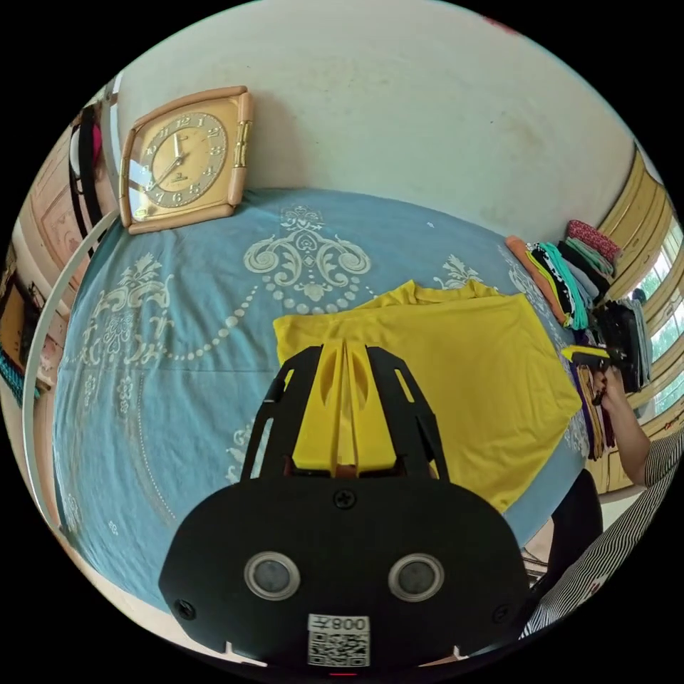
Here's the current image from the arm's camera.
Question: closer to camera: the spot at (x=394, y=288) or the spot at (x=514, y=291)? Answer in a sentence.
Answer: Pretty sure it's the spot at (x=394, y=288).

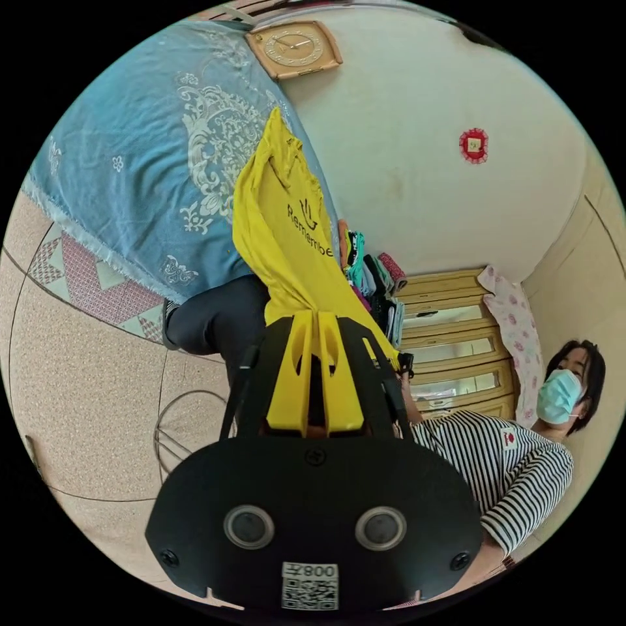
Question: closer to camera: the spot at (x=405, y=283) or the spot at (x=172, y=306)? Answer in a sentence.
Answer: Pretty sure it's the spot at (x=172, y=306).

